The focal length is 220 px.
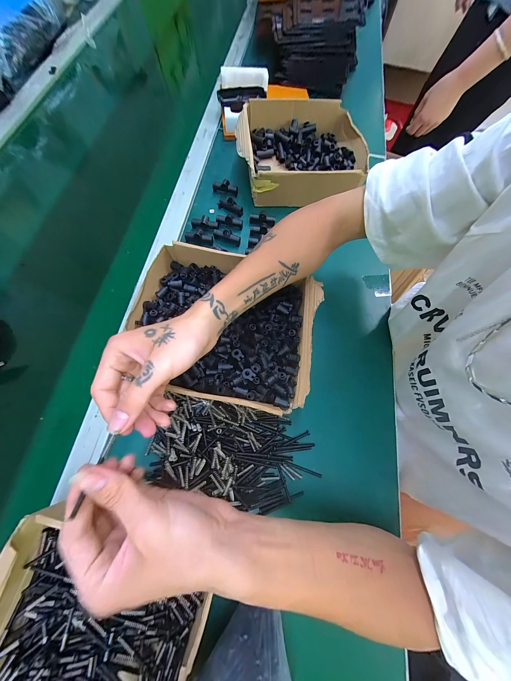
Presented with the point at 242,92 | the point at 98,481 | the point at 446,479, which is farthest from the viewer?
the point at 242,92

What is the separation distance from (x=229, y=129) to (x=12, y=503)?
1.17 meters

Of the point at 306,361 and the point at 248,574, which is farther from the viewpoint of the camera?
the point at 306,361

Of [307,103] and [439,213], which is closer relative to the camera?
[439,213]

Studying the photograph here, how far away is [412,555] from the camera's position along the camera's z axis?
0.23 m

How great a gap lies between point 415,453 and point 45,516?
1.449 ft

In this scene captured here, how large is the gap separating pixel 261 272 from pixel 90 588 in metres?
0.28

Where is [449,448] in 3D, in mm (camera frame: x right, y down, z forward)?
(225, 126, 254)

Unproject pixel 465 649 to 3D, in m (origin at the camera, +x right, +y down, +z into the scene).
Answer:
(0.165, 0.243, 0.171)

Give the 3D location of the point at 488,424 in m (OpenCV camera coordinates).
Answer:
(0.214, 0.077, 0.200)

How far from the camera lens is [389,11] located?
73.0cm

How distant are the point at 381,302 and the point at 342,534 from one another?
346 millimetres

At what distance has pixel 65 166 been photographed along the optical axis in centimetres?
116.2

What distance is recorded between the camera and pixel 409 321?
30.1cm

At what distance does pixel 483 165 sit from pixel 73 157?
169.6 cm

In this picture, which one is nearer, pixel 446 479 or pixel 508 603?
pixel 508 603

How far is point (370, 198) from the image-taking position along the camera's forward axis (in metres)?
0.25

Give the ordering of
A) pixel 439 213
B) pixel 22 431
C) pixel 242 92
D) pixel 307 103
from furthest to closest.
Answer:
1. pixel 22 431
2. pixel 242 92
3. pixel 307 103
4. pixel 439 213

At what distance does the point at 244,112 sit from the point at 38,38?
687 millimetres

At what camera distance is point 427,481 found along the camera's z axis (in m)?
0.28

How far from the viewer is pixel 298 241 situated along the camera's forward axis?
260 millimetres

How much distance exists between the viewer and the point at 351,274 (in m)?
0.40

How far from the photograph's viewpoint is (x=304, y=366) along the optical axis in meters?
0.29
